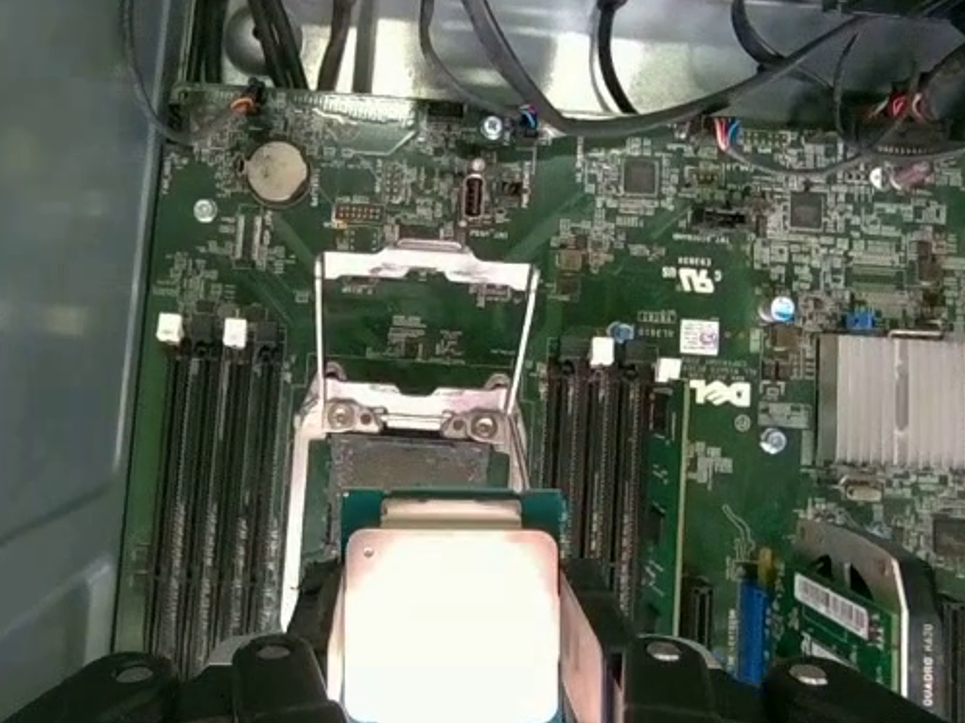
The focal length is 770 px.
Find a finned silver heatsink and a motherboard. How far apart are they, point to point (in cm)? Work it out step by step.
Finned silver heatsink: at (896, 394), depth: about 24.3 cm
Motherboard: at (762, 375), depth: about 25.4 cm
Offset across the image: about 3.9 cm
Depth offset = 25.4 - 24.3 = 1.1 cm
Distance = sqrt(offset across the image^2 + depth offset^2) = sqrt(3.9^2 + 1.1^2) = 4.1 cm
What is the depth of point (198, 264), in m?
0.254
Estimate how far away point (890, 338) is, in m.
0.250
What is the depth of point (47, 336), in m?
0.187
